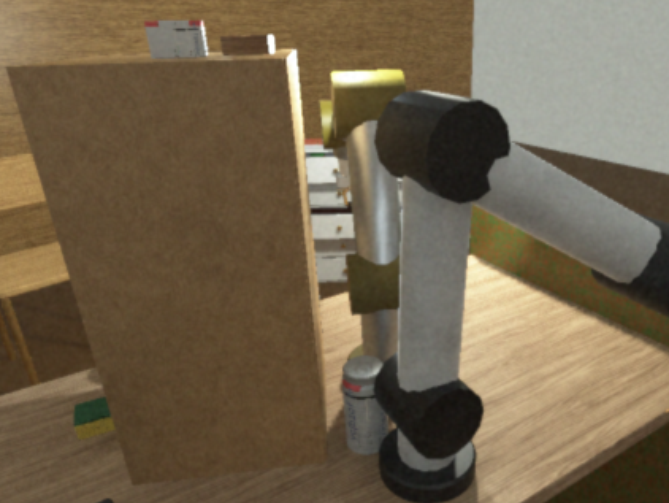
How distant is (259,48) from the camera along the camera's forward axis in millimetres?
735

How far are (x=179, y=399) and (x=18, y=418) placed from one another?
0.416 m

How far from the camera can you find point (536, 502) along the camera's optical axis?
2.397 ft

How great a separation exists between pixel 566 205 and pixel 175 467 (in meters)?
0.656

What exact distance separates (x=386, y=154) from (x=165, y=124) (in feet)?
0.811

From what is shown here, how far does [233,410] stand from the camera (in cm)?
78.5

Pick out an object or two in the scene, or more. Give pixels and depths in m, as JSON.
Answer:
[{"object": "block", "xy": [246, 45], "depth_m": 0.736}, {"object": "box", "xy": [176, 38], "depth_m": 0.693}, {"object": "jar", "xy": [363, 405], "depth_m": 0.790}]

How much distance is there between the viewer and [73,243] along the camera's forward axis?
0.688m

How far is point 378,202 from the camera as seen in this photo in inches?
35.97

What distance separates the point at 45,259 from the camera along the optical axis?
7.818 feet

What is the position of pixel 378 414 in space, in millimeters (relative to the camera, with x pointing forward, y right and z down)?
(803, 67, 244)

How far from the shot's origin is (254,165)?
2.156 ft

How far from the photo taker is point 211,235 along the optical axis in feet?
2.257

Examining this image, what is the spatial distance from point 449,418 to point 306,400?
8.28 inches

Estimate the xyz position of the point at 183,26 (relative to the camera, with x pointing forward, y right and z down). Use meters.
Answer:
(0.689, -0.177, -0.268)
